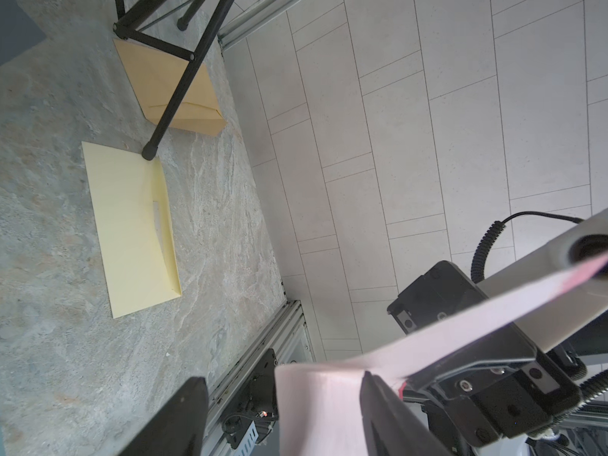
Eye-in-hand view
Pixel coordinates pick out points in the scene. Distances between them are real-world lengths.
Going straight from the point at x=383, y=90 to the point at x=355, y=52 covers 4.1 in.
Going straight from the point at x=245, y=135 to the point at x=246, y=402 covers 24.7 in.
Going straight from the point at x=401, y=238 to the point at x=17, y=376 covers 27.3 in.
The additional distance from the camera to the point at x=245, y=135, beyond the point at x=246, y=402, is 10.0 in.
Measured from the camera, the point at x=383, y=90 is 23.7 in away.
